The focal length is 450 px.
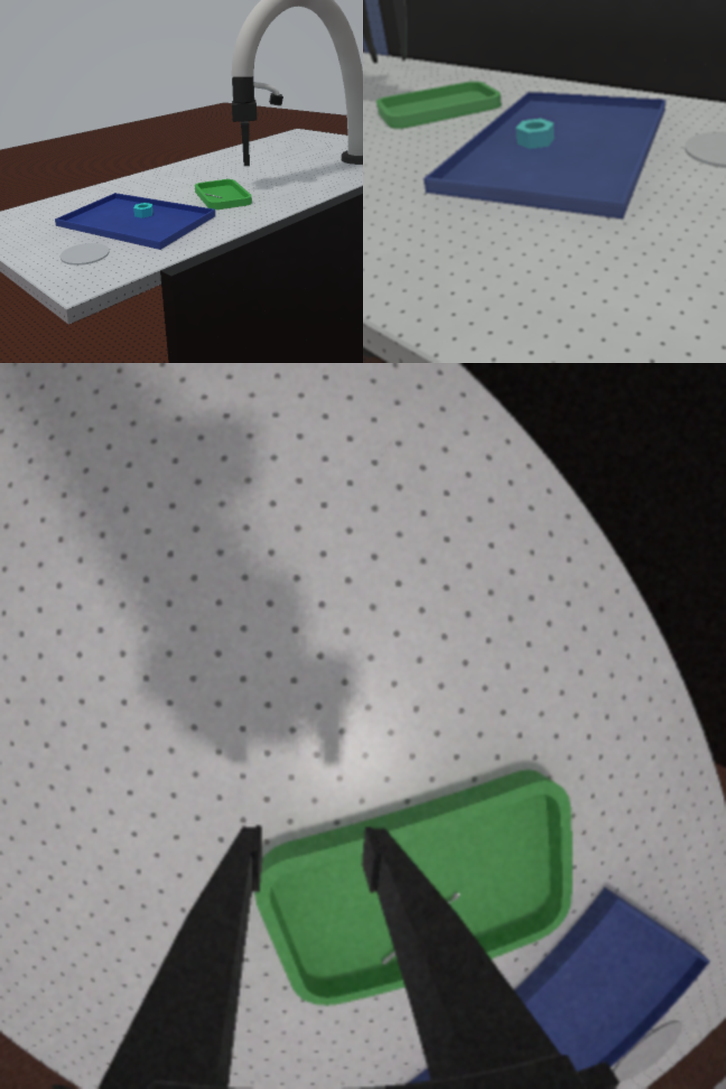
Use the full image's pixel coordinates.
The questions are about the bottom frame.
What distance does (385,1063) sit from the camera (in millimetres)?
268

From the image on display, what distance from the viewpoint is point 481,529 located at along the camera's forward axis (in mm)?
196

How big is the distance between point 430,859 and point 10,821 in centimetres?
23.0

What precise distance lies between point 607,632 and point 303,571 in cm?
16.2

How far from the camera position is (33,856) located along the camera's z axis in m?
0.20

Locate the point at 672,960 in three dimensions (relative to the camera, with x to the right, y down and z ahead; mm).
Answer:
(276, 196, 293)

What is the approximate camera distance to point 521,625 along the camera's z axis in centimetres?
20.9

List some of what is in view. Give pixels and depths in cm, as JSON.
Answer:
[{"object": "tray", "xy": [464, 859], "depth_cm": 22.9}, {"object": "coaster", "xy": [648, 1051], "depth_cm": 33.2}]

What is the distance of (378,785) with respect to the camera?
0.707ft

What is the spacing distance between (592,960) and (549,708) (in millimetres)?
195

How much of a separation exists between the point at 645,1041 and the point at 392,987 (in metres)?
0.34

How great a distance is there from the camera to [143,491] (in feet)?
0.55

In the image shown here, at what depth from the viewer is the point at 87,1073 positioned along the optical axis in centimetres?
24.0

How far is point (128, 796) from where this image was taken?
19.7cm

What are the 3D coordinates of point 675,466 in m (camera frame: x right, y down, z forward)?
(0.357, -0.276, 0.362)
